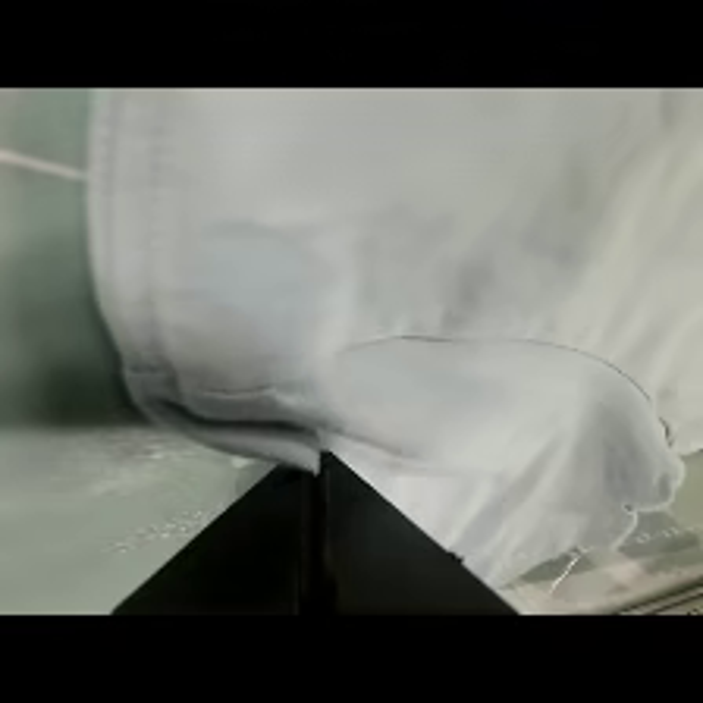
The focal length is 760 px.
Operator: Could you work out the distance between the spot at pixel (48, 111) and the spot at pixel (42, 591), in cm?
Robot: 10.9 centimetres
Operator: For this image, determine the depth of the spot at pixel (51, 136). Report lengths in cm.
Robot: 10.6 centimetres
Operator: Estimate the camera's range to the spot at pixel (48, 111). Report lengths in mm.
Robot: 104 millimetres
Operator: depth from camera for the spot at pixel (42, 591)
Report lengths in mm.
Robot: 167 millimetres
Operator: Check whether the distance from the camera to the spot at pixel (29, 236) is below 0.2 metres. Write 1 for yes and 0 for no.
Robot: 1
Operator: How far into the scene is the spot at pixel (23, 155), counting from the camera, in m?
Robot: 0.106 metres
